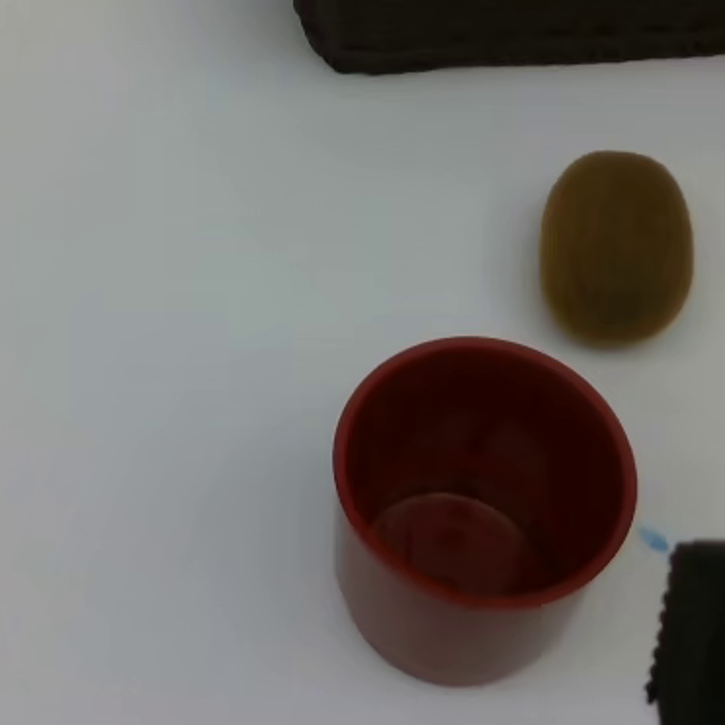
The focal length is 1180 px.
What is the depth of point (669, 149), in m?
0.516
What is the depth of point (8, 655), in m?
0.396
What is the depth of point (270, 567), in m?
0.411
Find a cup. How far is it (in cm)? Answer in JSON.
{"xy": [485, 505], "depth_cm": 40.9}
